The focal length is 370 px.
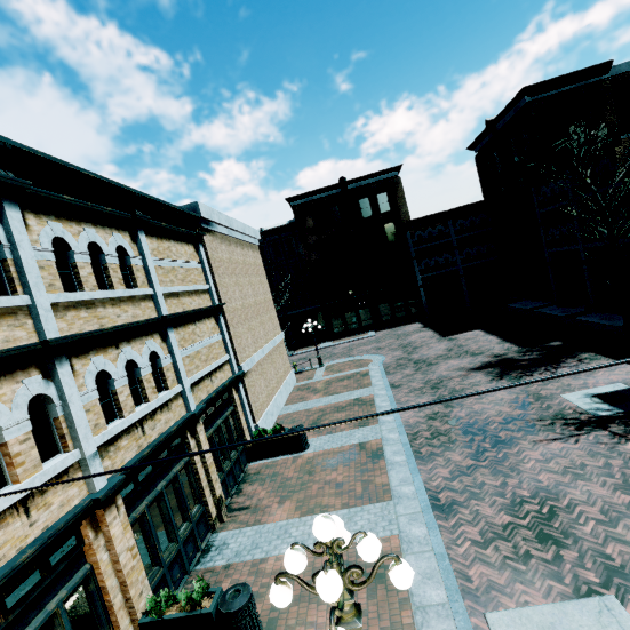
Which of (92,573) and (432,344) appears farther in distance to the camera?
(432,344)

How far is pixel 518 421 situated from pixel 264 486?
28.6ft

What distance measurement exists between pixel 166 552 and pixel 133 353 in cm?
466

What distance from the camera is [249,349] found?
17371mm

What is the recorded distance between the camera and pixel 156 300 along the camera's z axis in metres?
10.2

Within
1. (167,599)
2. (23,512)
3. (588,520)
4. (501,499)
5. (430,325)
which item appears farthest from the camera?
(430,325)

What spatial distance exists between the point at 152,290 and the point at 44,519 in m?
5.88

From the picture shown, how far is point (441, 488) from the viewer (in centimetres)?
976

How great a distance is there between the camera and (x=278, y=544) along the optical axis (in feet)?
29.7

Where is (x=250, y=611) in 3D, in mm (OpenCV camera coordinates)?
(-1138, 5281, 6507)

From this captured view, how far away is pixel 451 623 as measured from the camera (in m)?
6.03

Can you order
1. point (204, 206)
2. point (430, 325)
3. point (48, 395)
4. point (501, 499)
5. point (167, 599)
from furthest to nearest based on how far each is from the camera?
1. point (430, 325)
2. point (204, 206)
3. point (501, 499)
4. point (167, 599)
5. point (48, 395)

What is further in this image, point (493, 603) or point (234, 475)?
point (234, 475)

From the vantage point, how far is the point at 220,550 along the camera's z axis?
30.9ft

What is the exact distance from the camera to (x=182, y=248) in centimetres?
1281

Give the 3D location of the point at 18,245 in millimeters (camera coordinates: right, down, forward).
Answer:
(-5022, -1176, 6235)

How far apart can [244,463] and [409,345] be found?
16.8m

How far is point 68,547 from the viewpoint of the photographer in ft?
20.0

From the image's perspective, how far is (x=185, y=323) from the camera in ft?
38.4

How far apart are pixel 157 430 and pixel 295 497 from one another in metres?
4.68

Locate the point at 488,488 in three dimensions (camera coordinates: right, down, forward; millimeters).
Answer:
(4422, 4430, 9271)

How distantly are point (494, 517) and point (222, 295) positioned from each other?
12128mm

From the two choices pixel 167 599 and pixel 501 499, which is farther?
pixel 501 499
